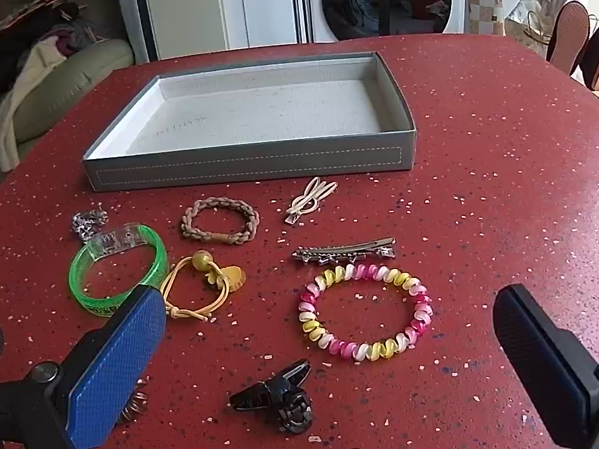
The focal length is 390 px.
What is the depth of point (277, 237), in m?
0.263
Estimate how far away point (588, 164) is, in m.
0.306
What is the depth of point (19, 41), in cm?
95.3
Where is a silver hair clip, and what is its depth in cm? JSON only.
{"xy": [378, 247], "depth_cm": 23.8}
